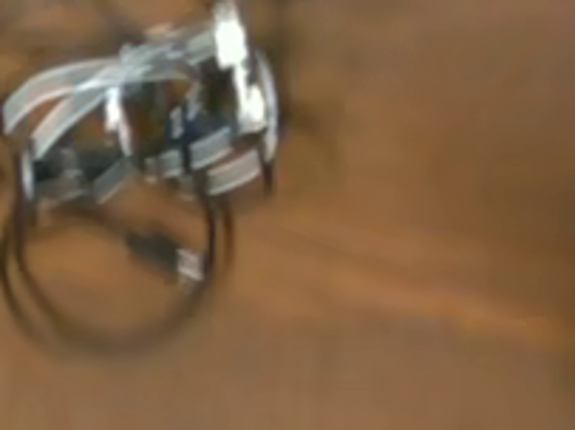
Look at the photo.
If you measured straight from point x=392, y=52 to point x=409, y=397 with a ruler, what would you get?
Straight line: 17.5 cm.
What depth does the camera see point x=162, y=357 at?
Somewhere near 42.2 cm.
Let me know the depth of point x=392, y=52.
That's 48.2 cm.
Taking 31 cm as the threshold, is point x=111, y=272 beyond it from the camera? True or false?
True.
